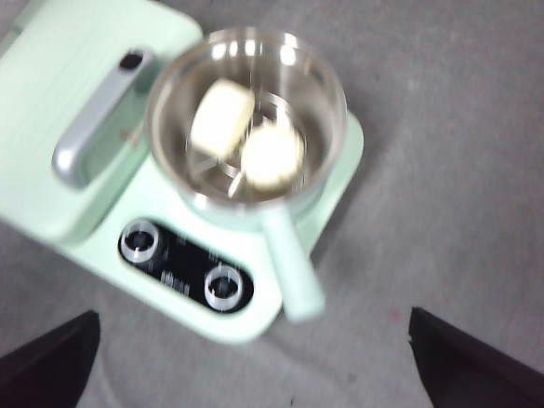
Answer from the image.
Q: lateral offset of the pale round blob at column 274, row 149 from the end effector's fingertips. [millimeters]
16 right
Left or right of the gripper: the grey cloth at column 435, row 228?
right
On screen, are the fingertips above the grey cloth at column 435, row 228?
no
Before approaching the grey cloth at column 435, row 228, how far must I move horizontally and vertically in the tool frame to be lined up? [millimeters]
190 right / 94 down
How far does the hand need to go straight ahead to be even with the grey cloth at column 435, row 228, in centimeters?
30.4
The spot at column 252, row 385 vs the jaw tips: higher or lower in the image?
lower
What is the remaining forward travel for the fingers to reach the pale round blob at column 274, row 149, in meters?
0.232
